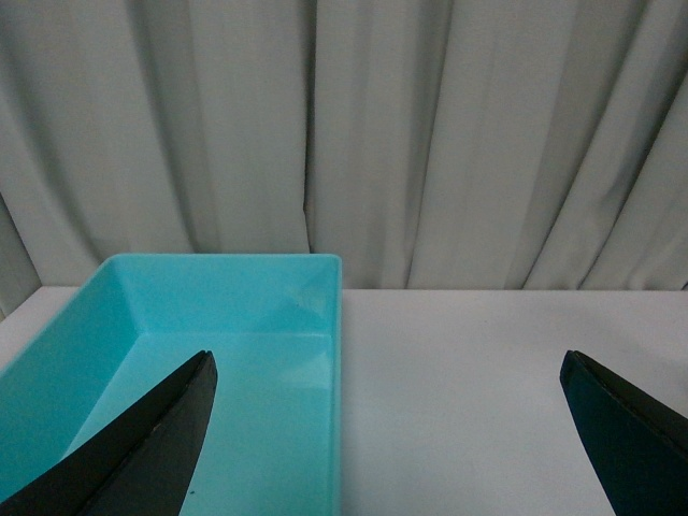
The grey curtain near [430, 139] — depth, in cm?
Close to 44.8 cm.
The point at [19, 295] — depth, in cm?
Close to 54.1 cm.
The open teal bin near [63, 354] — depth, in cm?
Close to 37.1 cm.
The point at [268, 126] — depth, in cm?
Close to 42.7 cm.
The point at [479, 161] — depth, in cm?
Close to 45.4 cm.
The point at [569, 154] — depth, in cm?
Close to 47.3 cm.
